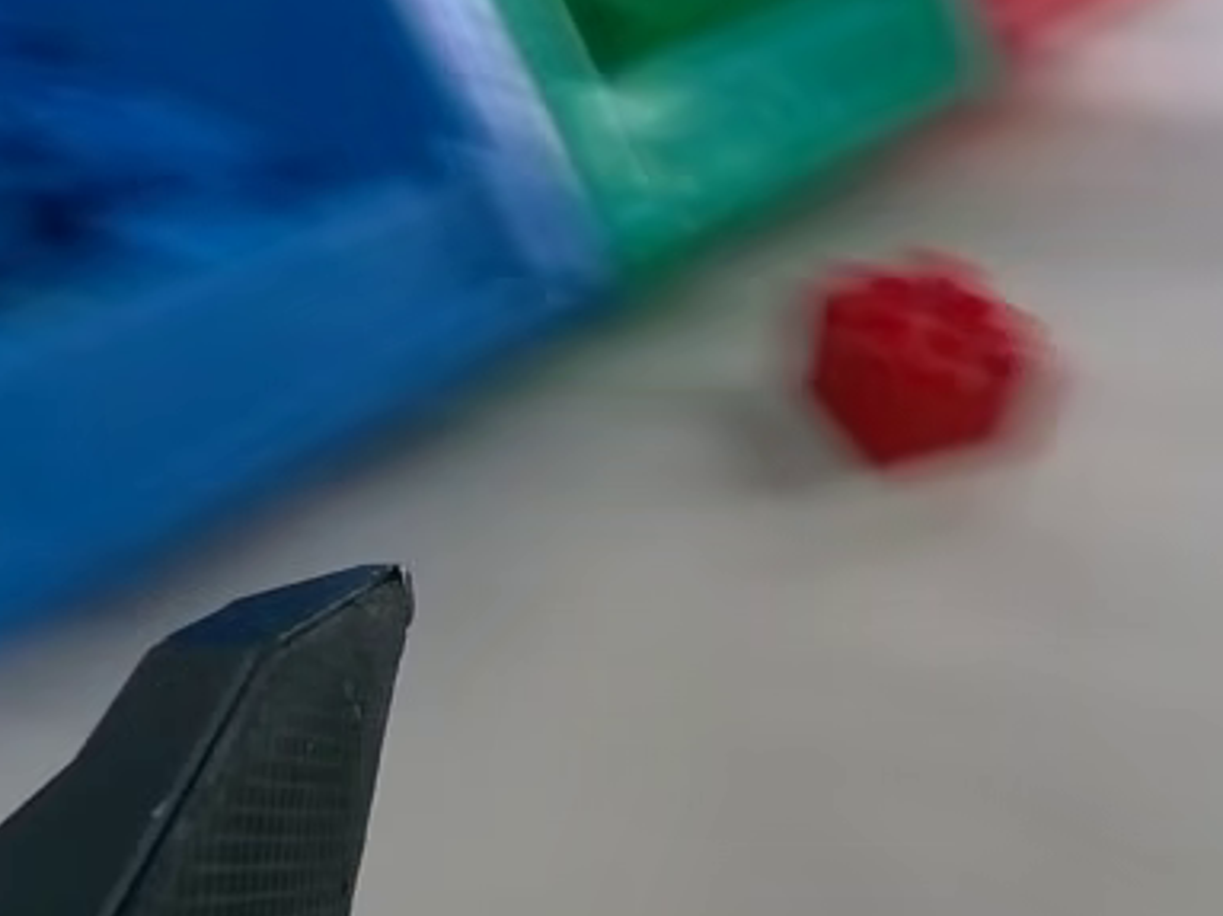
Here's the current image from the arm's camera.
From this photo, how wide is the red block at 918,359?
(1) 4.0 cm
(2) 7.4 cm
(1)
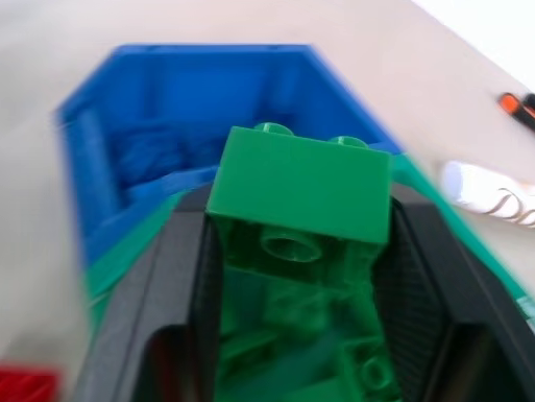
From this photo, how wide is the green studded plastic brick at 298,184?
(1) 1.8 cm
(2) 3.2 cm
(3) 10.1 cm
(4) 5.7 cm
(2)
